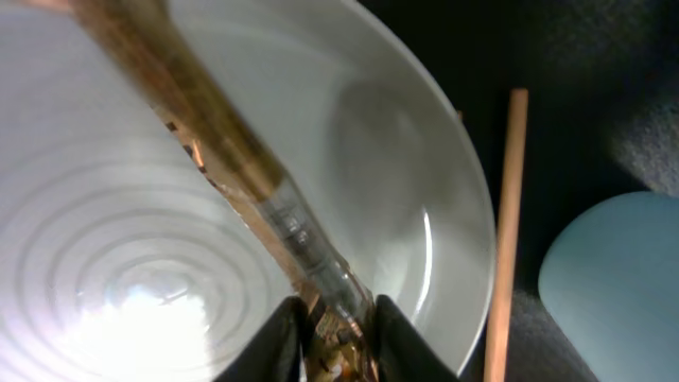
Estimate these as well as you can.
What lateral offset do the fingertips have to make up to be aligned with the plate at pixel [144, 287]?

Best guess: 2.3 in to the left.

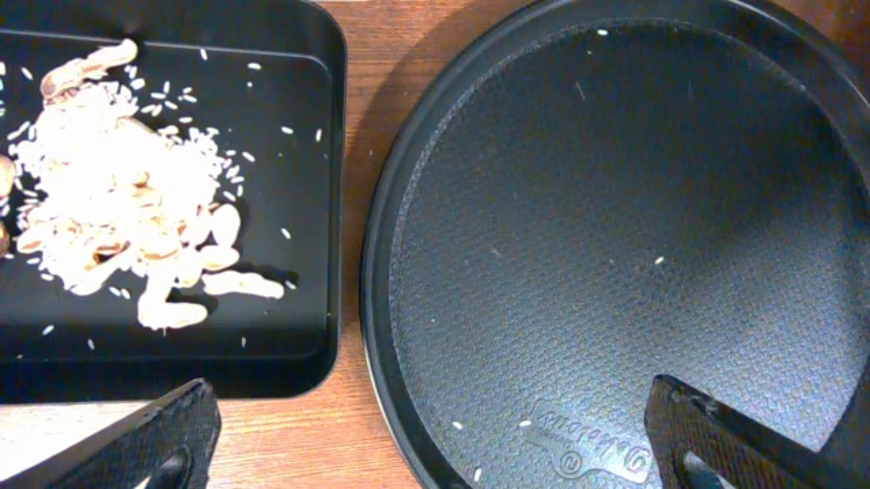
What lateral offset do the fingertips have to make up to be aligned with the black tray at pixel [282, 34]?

Best guess: 3.2 in to the left.

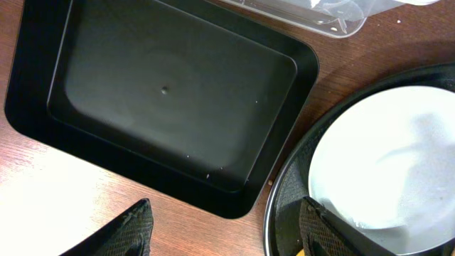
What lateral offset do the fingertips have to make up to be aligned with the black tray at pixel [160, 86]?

Best guess: 2.9 in to the left.

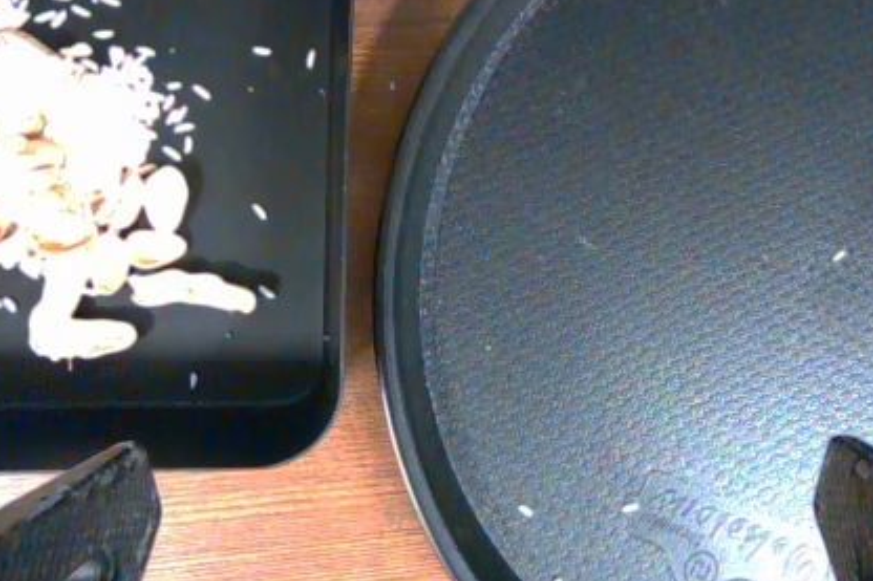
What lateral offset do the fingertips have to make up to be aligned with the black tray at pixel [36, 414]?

Best guess: 6.0 in to the left.

